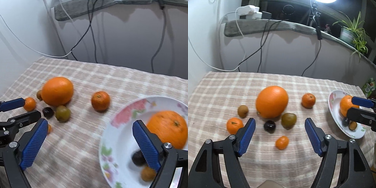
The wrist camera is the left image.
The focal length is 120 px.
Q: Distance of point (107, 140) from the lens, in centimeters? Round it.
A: 17cm
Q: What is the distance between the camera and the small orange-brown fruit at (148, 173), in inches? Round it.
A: 5in
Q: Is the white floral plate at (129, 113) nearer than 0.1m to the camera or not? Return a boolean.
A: false
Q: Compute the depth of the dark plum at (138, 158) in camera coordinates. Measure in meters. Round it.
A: 0.14m
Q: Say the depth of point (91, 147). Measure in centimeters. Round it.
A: 19cm
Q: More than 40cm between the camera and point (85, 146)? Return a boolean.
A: false
